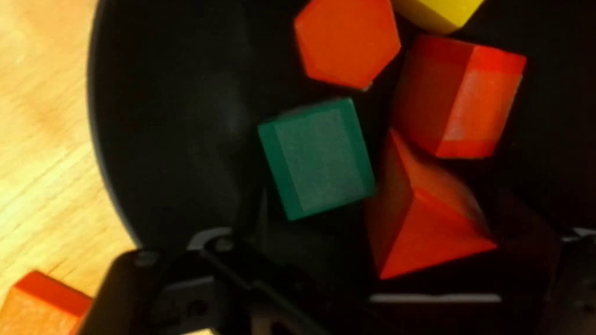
Question: The red hexagon at 348,33 is how far from the camera, in cm?
Answer: 14.9 cm

Question: Work out how far the red wedge at 430,235 is from the camera's viewpoint. Measure in cm.
Answer: 14.6 cm

Question: Distance from the red block at 462,100 to the red hexagon at 348,33, in cm?
Answer: 4.6 cm

Question: The surface at 349,62 is how far from the camera, in cm?
Answer: 15.1 cm

Question: Is it more than 7.3 cm from the camera to the red block at 462,100? Return a boolean.
Answer: true

